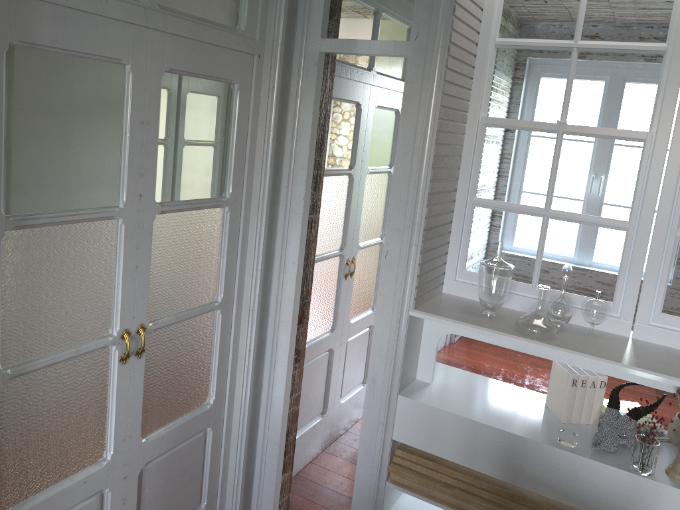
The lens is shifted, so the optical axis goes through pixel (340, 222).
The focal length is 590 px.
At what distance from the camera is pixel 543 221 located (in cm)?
229

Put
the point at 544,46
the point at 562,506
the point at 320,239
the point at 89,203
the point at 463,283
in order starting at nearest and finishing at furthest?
the point at 89,203
the point at 562,506
the point at 544,46
the point at 463,283
the point at 320,239

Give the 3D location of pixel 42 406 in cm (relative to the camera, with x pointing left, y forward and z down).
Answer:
(85, 169, 53)

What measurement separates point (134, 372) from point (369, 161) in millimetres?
1797

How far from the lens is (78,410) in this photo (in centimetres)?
180

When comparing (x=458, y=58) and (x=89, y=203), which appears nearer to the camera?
(x=89, y=203)

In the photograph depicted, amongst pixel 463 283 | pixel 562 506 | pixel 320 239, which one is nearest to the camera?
pixel 562 506

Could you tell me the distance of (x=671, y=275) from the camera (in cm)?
211

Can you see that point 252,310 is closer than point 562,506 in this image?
No

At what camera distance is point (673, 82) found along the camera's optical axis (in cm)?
203

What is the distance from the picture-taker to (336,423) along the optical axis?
3.49 meters

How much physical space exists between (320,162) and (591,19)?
119 cm

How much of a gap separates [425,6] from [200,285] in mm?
1306

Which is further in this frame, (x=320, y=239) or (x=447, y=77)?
(x=320, y=239)

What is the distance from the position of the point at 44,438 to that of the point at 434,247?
148 cm

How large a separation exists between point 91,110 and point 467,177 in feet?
4.73

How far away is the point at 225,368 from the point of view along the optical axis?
2414 mm

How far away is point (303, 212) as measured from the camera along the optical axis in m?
2.41

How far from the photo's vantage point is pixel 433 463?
2.26 meters

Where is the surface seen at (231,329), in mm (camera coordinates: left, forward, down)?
(444, 2406, 440)

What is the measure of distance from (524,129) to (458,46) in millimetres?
422

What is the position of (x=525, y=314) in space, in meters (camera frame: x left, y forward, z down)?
(-0.67, 2.12, 0.33)

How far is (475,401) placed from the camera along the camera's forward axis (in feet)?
7.56
